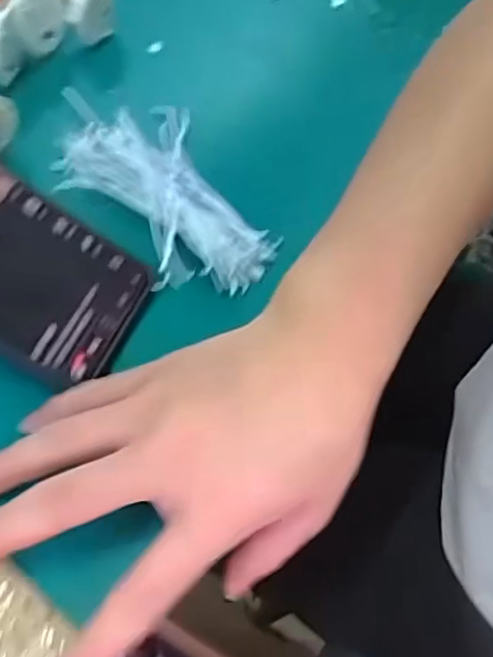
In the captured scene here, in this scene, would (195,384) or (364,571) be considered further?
(364,571)

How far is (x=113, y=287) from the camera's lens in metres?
0.307

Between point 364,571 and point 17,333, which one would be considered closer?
point 17,333

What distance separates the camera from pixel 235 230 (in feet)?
1.102

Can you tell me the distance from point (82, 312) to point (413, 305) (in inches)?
5.89

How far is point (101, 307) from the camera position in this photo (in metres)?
0.301

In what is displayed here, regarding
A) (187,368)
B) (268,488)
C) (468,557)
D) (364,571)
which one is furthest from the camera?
(364,571)

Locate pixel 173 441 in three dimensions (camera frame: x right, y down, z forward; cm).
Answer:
(-2.6, 4.3, 22.7)

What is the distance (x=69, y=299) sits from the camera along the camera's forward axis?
0.295 m

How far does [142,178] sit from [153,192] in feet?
0.042

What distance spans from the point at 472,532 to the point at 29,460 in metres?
0.268

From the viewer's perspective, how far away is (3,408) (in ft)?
0.912

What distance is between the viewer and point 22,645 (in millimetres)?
221

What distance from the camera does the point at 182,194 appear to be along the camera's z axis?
0.344 metres

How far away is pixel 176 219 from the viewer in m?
0.337

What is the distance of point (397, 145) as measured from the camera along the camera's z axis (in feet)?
0.962

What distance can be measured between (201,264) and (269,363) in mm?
93

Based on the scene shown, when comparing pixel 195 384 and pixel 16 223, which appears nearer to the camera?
pixel 195 384

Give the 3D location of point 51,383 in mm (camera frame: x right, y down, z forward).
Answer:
(-84, 26, 279)

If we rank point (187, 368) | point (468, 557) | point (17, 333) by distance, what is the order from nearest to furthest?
point (187, 368) → point (17, 333) → point (468, 557)

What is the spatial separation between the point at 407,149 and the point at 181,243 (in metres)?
0.121

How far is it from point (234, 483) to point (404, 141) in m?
0.178

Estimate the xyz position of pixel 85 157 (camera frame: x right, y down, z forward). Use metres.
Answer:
(-0.087, -0.091, 0.369)
